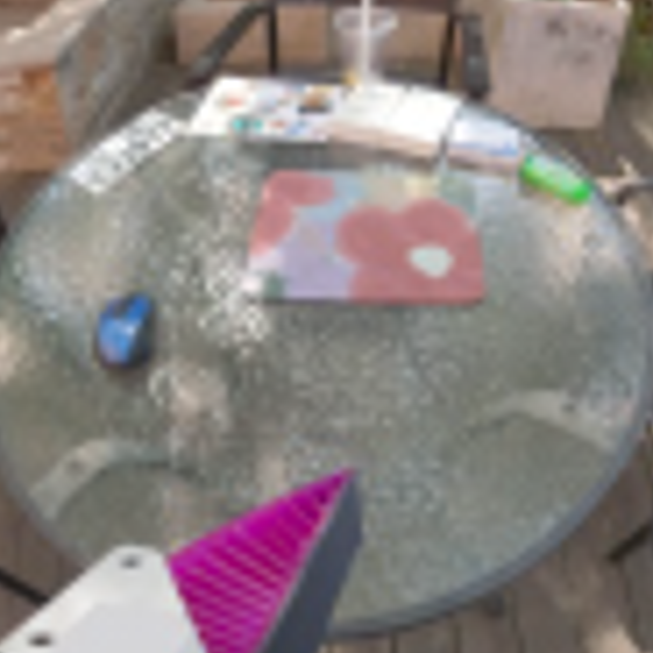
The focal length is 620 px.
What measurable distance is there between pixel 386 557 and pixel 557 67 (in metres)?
1.873

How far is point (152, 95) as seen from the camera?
2.301 meters

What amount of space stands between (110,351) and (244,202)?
0.856 ft

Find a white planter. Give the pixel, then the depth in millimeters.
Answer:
[557, 53], 1804 millimeters

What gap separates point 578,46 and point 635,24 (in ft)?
3.768

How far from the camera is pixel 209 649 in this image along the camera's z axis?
9.0 cm

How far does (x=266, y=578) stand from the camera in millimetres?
115

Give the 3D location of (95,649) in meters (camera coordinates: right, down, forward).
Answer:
(-0.041, 0.052, 0.084)

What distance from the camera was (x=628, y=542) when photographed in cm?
104.9

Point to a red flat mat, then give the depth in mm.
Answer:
(393, 251), 676 mm

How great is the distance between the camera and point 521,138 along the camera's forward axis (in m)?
0.784

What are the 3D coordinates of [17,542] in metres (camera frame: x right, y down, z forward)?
(-0.756, 0.506, 1.232)

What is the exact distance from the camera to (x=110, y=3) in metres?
1.954

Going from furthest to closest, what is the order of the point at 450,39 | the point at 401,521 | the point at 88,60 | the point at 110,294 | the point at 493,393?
1. the point at 88,60
2. the point at 450,39
3. the point at 110,294
4. the point at 493,393
5. the point at 401,521

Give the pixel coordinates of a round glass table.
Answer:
(507, 422)

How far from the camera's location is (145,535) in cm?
49.4

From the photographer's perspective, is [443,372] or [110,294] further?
[110,294]

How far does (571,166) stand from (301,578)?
0.752 m

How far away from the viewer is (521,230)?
688 millimetres

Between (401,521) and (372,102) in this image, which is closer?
(401,521)
